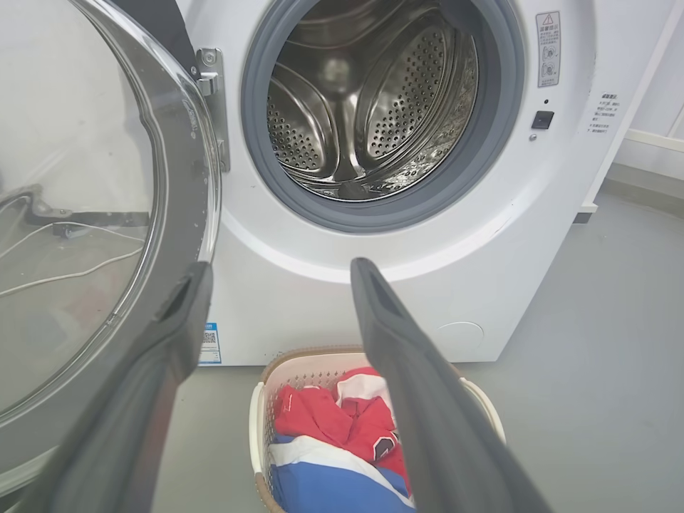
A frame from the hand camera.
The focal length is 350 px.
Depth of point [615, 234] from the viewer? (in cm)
126.9 centimetres
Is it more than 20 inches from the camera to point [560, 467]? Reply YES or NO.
YES
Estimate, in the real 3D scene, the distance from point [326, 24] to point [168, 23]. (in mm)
441 millimetres
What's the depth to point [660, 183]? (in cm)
159.9 centimetres
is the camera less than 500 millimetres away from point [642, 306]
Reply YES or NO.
NO
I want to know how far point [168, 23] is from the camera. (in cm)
27.8 centimetres
